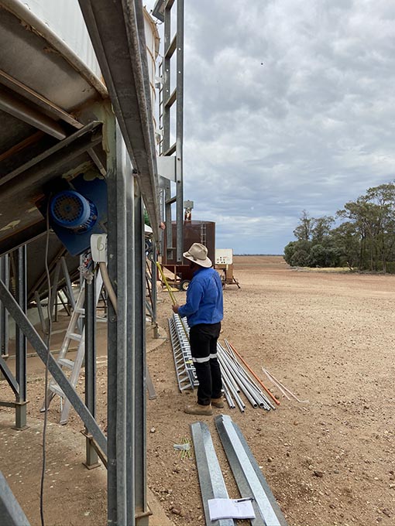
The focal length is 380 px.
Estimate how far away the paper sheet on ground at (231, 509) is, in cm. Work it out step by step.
Opposite edges: (208, 510), (253, 508)
Physical size ≈ 32.0 cm
Size in pixels = √((253 − 208)² + (510 − 508)²) = 45 px
Distance from the camera = focal length × physical size ÷ size in pixels = 380 × 32.0 ÷ 45 = 270.2 cm
